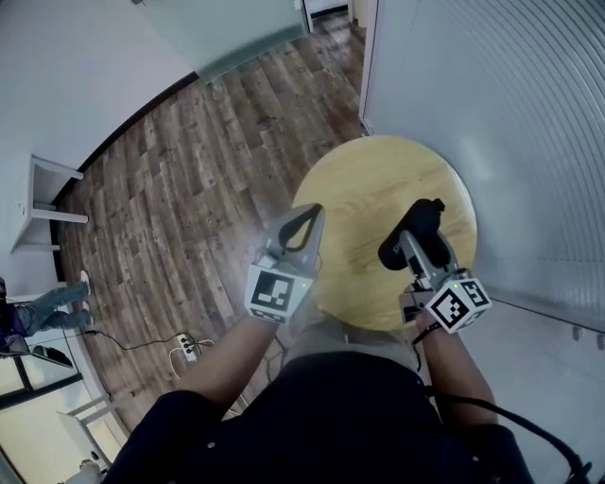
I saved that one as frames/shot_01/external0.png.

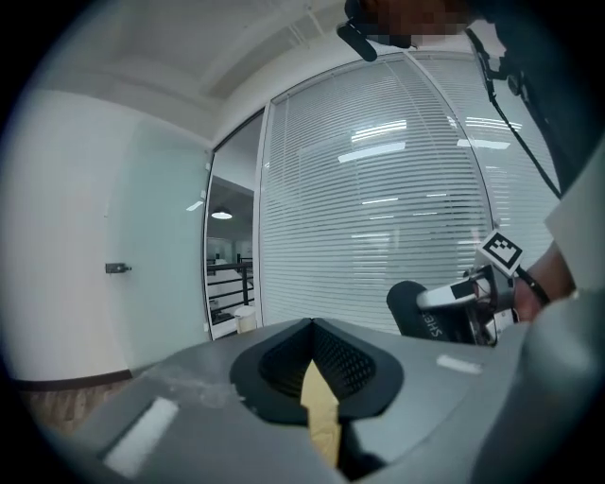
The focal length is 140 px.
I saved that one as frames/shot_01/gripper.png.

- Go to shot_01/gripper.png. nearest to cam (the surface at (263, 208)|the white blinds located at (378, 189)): white blinds located at (378, 189)
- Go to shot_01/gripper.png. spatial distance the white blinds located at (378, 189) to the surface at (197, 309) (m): 1.779
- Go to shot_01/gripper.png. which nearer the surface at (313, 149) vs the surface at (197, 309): surface at (313, 149)
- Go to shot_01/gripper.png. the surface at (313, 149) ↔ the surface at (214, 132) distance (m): 1.627
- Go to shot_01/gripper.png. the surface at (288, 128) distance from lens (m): 0.779
